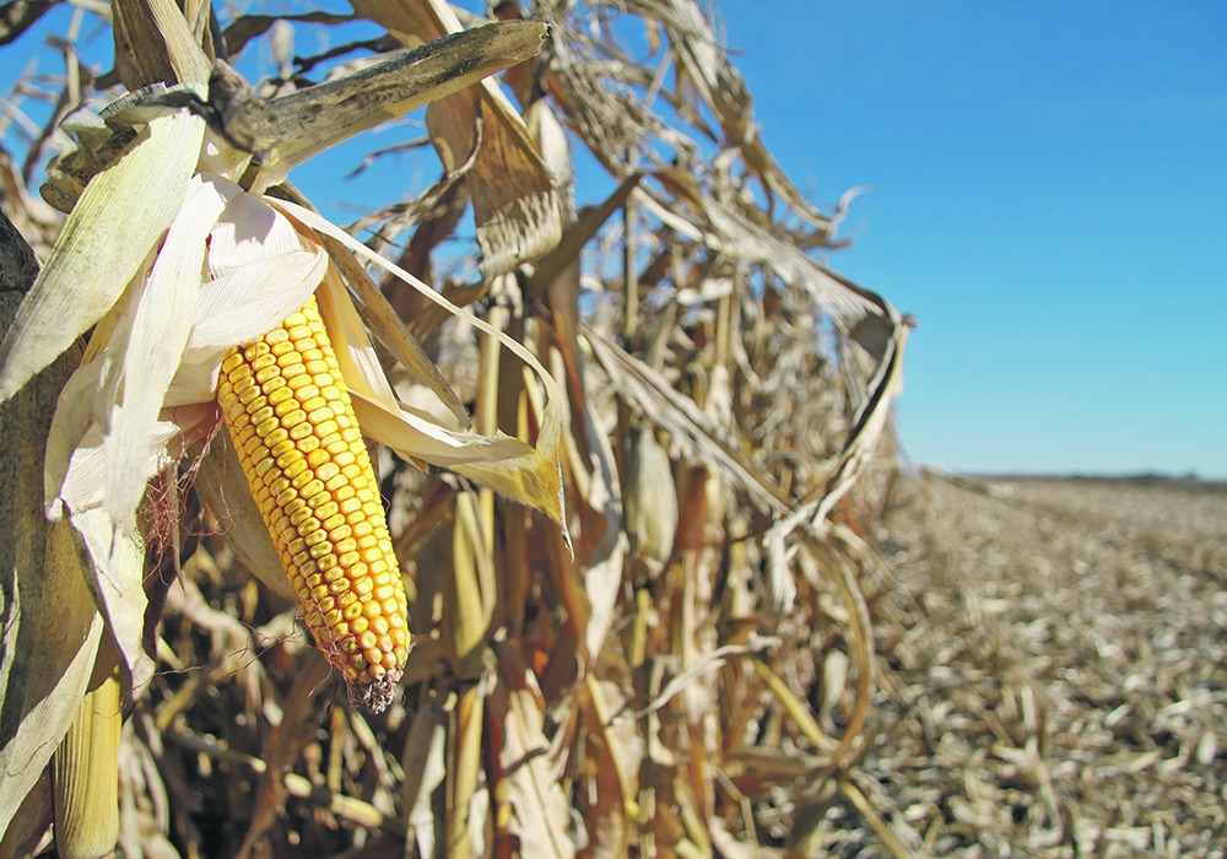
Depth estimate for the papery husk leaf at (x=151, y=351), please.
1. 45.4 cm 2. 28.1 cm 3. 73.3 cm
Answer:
2. 28.1 cm
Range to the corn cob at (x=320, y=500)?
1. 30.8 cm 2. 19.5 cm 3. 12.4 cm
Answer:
1. 30.8 cm
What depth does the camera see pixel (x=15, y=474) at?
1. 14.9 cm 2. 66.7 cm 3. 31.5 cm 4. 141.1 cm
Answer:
3. 31.5 cm
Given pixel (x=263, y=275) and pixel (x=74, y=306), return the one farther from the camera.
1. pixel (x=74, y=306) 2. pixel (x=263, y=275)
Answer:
2. pixel (x=263, y=275)
